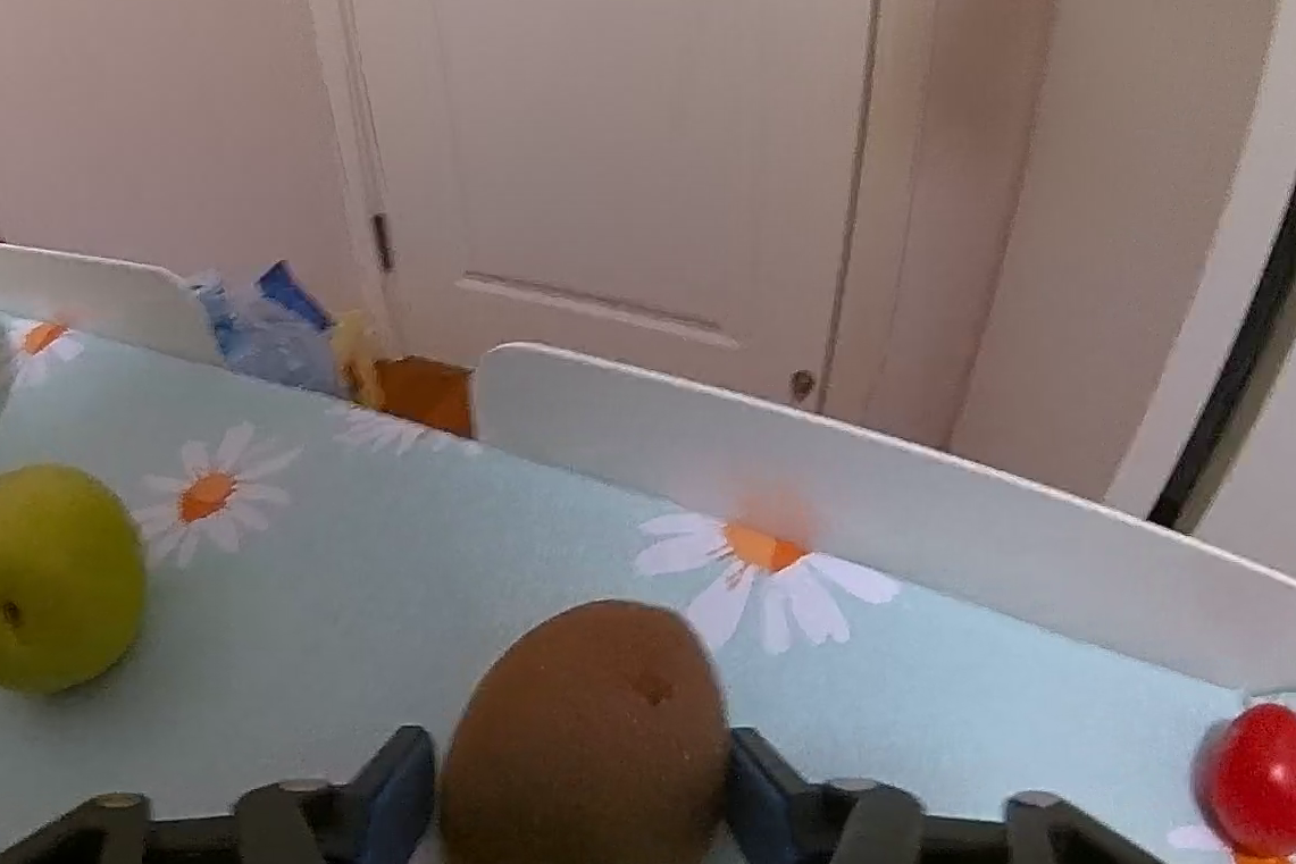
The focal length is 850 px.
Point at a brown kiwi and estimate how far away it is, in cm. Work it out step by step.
Location: (586, 762)
Edges: (445, 750), (725, 779)
Size in the image = √((725 - 445)² + (779 - 750)²) = 281 px
Actual size ≈ 4.4 cm
Depth = focal length · actual size / size in the image = 850 · 4.4 / 281 = 13.3 cm
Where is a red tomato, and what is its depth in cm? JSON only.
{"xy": [1268, 779], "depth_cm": 12.8}
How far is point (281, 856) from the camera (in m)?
0.079
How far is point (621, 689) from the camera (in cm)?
12.6
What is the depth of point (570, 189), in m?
1.127
